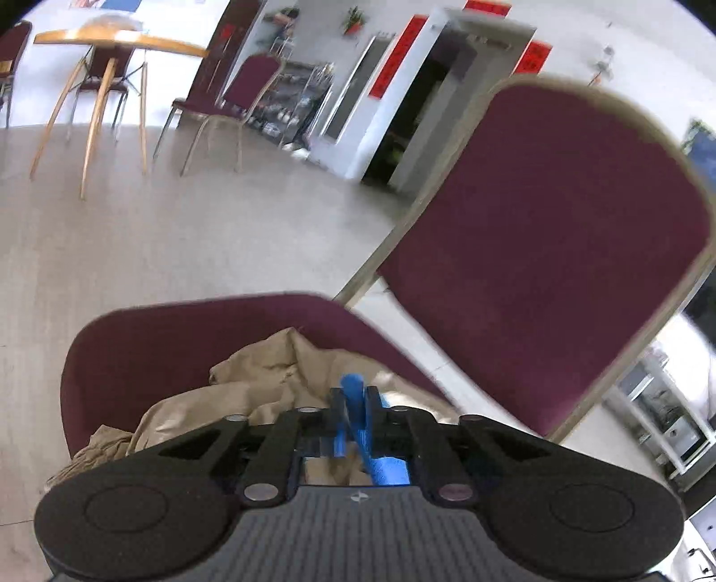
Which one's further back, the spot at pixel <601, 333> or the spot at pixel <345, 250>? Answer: the spot at pixel <345, 250>
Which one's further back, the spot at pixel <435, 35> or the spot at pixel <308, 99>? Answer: the spot at pixel <308, 99>
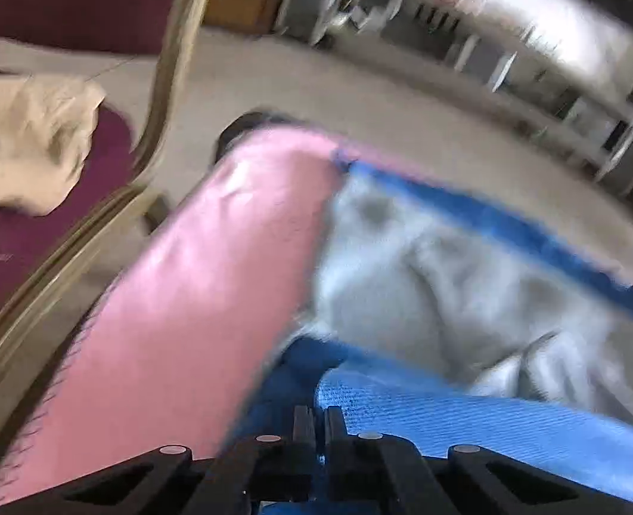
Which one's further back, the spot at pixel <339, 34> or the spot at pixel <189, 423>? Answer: the spot at pixel <339, 34>
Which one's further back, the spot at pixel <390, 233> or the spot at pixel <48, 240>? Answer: the spot at pixel <390, 233>
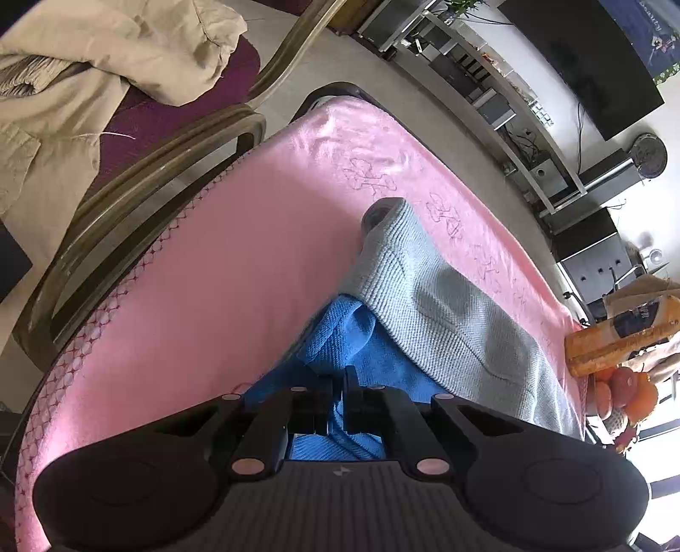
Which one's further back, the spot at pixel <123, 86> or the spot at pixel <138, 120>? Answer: the spot at pixel <138, 120>
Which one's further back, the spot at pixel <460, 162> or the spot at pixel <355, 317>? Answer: the spot at pixel <460, 162>
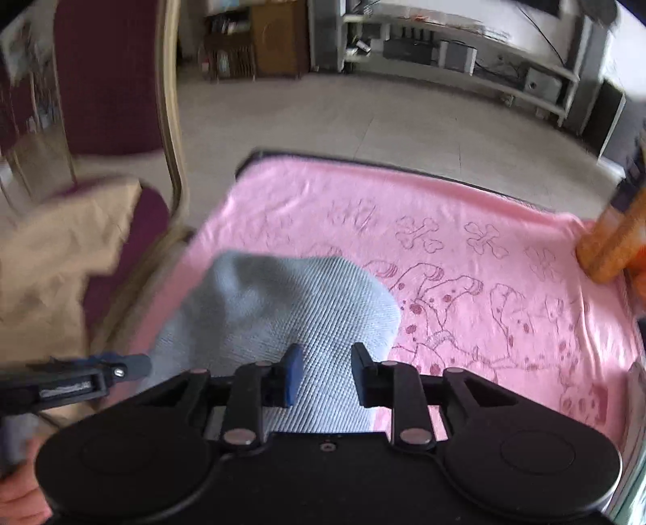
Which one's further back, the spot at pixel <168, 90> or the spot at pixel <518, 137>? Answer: the spot at pixel <518, 137>
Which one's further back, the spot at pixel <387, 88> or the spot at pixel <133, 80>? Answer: the spot at pixel <387, 88>
